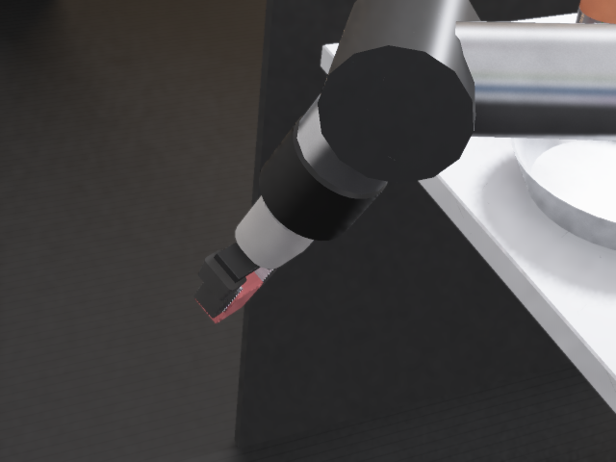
nearer of the point at (318, 156) and the point at (342, 337): the point at (318, 156)
camera-nearest of the point at (74, 167) and the point at (179, 337): the point at (179, 337)
measured depth of the point at (117, 347): 2.05 m
lens-to-point at (462, 437) distance: 1.95 m
camera range to the point at (603, 178): 1.14 m
the point at (179, 337) → the point at (318, 156) length: 1.45 m
line length the point at (74, 167) to the point at (603, 178): 1.56 m
